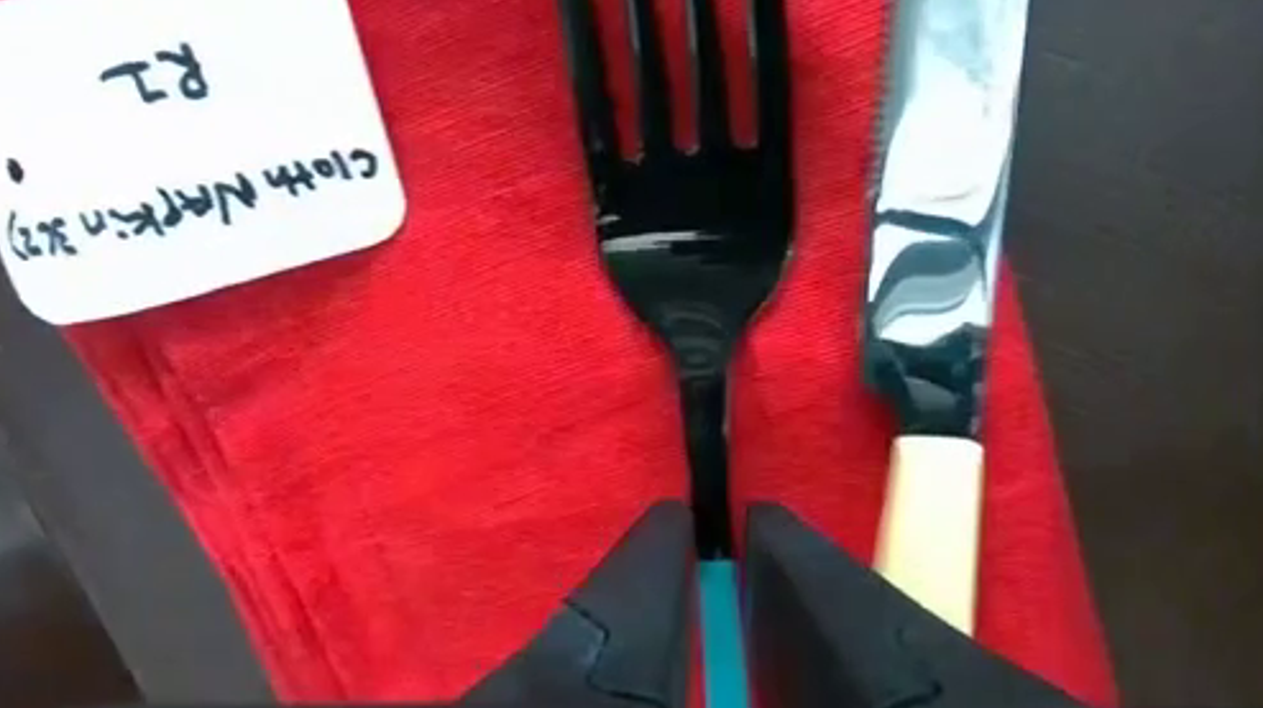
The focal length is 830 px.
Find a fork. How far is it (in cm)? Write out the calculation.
Position in the image: (691, 203)
Opposite edges: (599, 250), (790, 233)
Size in the image = sqrt((790 - 599)**2 + (250 - 233)**2) = 192 px
True size ~ 2.5 cm
Depth = focal length * true size / size in the image = 830 * 2.5 / 192 = 10.8 cm
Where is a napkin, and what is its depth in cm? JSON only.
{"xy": [397, 410], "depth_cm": 11.8}
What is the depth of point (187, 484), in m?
0.124
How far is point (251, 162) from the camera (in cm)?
10.5
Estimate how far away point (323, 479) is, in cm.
12.1
